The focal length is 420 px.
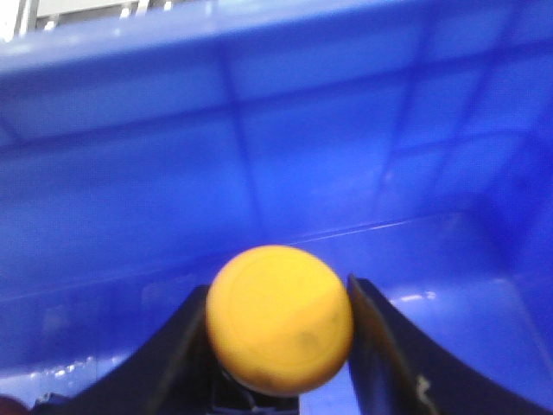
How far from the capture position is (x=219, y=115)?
0.151 meters

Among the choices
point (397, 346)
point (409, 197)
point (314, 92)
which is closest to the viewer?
point (397, 346)

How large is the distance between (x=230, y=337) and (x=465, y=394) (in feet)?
0.157

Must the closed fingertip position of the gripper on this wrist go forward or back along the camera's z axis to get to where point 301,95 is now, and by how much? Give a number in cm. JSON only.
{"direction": "forward", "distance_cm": 3.4}

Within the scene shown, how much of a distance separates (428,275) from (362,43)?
155 mm

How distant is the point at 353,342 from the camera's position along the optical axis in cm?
10.5

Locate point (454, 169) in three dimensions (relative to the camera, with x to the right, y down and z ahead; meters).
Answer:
(0.088, -0.015, 0.216)

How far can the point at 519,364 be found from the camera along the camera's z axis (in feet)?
0.712

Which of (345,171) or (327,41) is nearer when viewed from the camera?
(327,41)

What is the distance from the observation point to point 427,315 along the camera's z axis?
23.4 cm

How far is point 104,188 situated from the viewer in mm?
174

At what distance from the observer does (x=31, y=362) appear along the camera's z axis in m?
0.232

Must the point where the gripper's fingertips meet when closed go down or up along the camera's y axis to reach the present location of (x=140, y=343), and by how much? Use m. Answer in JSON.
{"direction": "down", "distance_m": 0.048}

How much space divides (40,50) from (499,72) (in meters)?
0.158

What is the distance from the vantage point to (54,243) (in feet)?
0.661

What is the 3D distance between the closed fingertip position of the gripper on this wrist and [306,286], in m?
0.018

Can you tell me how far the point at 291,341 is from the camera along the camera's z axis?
0.312 feet

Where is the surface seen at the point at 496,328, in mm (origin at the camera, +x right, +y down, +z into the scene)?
(115, 69, 228)

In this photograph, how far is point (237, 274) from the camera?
0.103 m

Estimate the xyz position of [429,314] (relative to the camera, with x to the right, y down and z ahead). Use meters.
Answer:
(0.082, 0.064, 0.234)

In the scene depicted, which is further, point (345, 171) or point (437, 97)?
point (345, 171)

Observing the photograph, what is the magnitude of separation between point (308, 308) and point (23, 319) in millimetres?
213

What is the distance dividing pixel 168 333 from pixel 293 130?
0.099m

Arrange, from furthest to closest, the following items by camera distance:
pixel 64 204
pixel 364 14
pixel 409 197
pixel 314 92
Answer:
1. pixel 409 197
2. pixel 64 204
3. pixel 314 92
4. pixel 364 14

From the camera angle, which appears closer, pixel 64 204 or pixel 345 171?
pixel 64 204

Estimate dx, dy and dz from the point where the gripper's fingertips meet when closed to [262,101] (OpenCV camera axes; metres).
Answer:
(-0.007, -0.066, 0.032)

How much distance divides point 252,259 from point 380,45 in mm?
83
